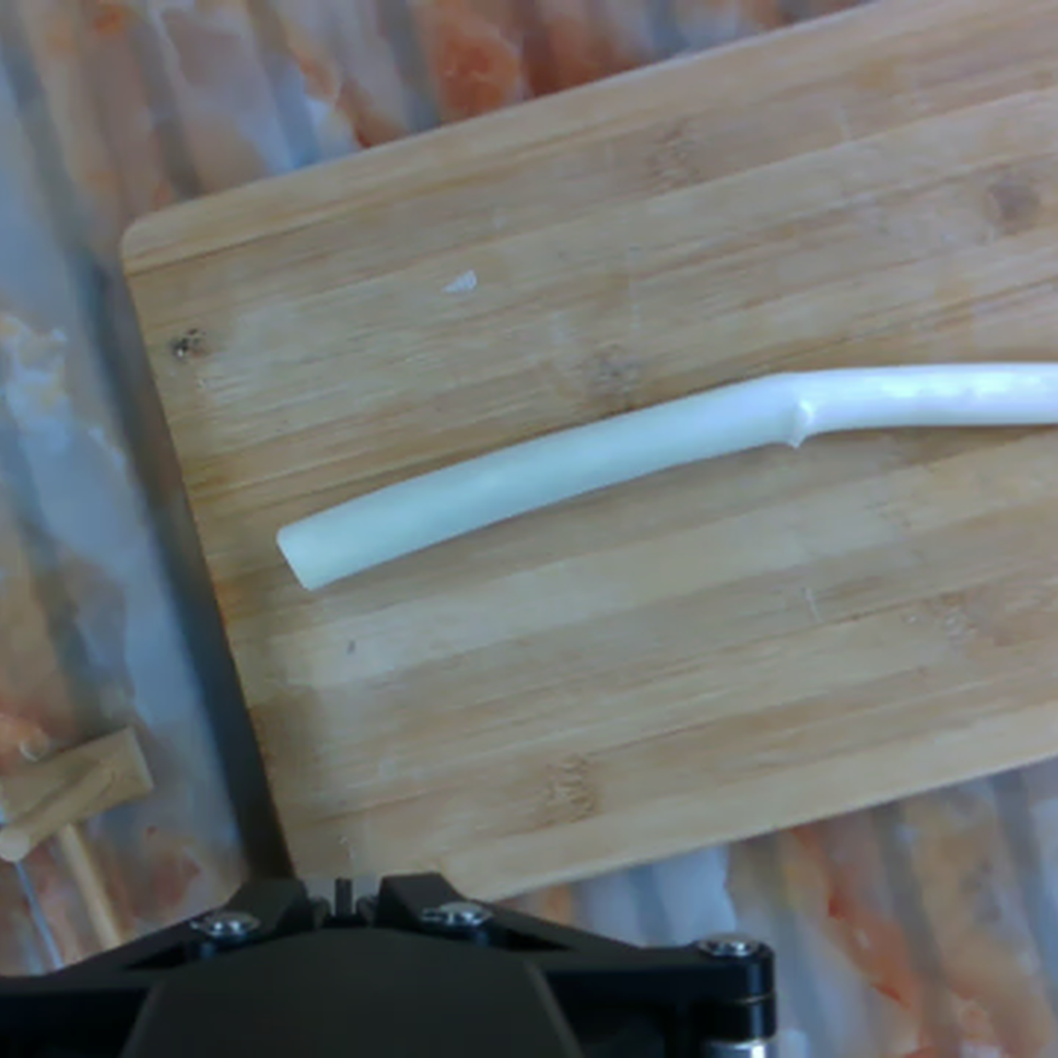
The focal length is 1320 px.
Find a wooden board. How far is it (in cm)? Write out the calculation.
Location: (780, 636)
Edges: (648, 72), (842, 809)
Span in the image = sqrt((842 - 648)^2 + (809 - 72)^2) = 762 px
True span: about 23.5 cm
Depth = focal length * true span / span in the image = 1320 * 23.5 / 762 = 40.7 cm
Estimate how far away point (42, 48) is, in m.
0.432
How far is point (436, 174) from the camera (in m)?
0.412
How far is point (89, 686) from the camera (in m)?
0.441
